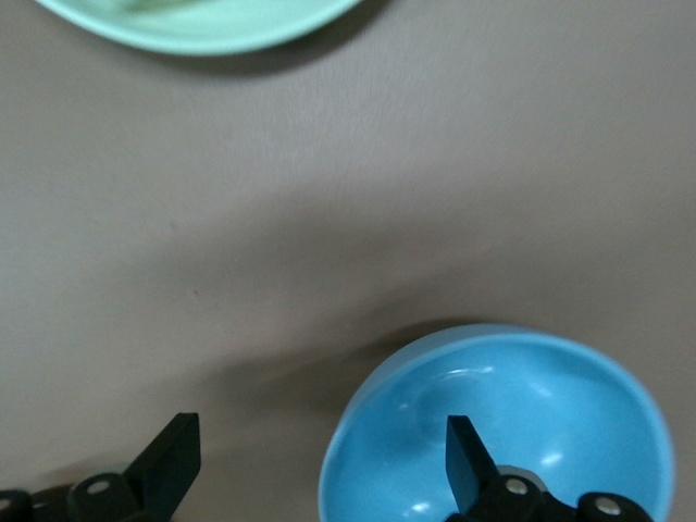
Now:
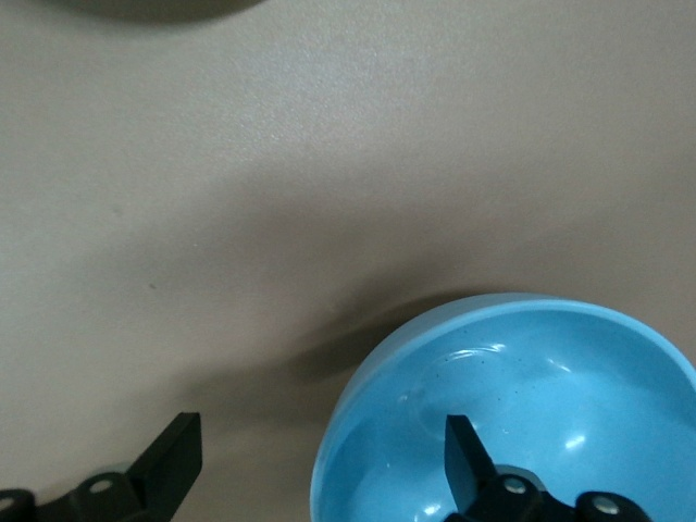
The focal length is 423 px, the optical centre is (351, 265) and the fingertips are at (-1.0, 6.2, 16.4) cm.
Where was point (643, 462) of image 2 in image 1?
[607, 478]
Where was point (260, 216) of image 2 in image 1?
[293, 239]
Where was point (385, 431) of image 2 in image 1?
[386, 436]
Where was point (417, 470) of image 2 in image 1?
[412, 472]
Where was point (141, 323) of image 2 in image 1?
[183, 323]
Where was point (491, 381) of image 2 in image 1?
[481, 399]
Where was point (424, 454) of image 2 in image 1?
[419, 457]
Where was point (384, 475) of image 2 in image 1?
[383, 476]
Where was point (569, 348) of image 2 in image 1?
[551, 377]
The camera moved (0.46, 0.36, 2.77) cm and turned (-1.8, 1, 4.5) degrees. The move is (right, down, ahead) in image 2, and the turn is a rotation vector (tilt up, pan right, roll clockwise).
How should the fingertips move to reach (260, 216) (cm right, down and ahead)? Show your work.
Same point in image 1: (293, 239)
Lens distortion: small
With the camera's turn undone = (293, 239) rotated by (1.8, -1, -4.5) degrees = (283, 231)
Shift in x = 283 - 260 = 23 px
Pixels from centre = 283 - 351 = -68 px
Depth = (focal length * move right - pixels from centre * move ahead) / shift = (423 * 0.46 - (-68) * 2.77) / 23 = (194.58 - (-188.36)) / 23 = 382.94 / 23 = 16.6 cm
Right of the camera = (x - centre x) * depth / focal length = (260 - 351) * 16.6 / 423 = -3.6 cm
Down from the camera = (y - centre y) * depth / focal length = (216 - 265) * 16.6 / 423 = -1.9 cm
From the fingertips = (right, down, depth) - fingertips = (-3.6, -1.9, 16.6) - (-1.0, 6.2, 16.4) = (-2.6, -8.1, 0.2) cm
If I closed now, would that point be between the fingertips? no
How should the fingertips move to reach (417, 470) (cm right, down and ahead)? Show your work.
Same point in image 1: (412, 472)
Lens distortion: small
With the camera's turn undone = (412, 472) rotated by (1.8, -1, -4.5) degrees = (419, 450)
Shift in y = 450 - 470 = -20 px
Pixels from centre = 450 - 265 = 185 px
Depth = (focal length * move down - pixels from centre * move ahead) / shift = (423 * 0.36 - 185 * 2.77) / (-20) = (152.28 - 512.45) / (-20) = -360.17 / (-20) = 18.0 cm
Right of the camera = (x - centre x) * depth / focal length = (417 - 351) * 18.0 / 423 = 2.8 cm
Down from the camera = (y - centre y) * depth / focal length = (470 - 265) * 18.0 / 423 = 8.7 cm
From the fingertips = (right, down, depth) - fingertips = (2.8, 8.7, 18.0) - (-1.0, 6.2, 16.4) = (3.8, 2.5, 1.6) cm
If I closed now, would that point be between the fingertips? no
